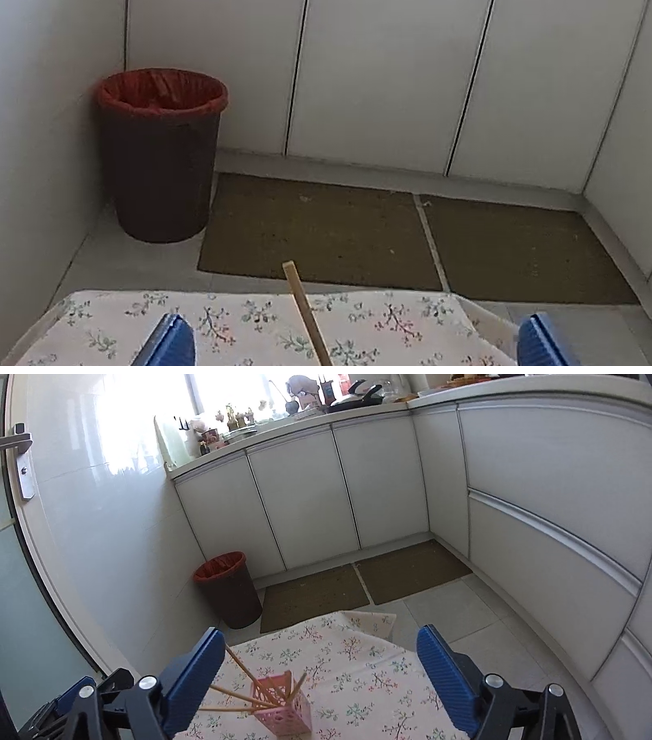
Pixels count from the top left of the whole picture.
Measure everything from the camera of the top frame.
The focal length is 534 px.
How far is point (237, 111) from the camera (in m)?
1.207
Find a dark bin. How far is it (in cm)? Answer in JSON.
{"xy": [162, 155], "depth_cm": 93.2}
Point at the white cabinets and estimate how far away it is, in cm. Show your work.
Pixel: (403, 38)
Opposite edges: (304, 20), (478, 49)
Size in the image = √((478 − 304)² + (49 − 20)²) = 176 px
Actual size ≈ 39.2 cm
Distance = focal length × actual size / size in the image = 534 × 39.2 / 176 = 118.9 cm
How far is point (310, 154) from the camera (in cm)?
128.1
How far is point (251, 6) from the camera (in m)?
1.081
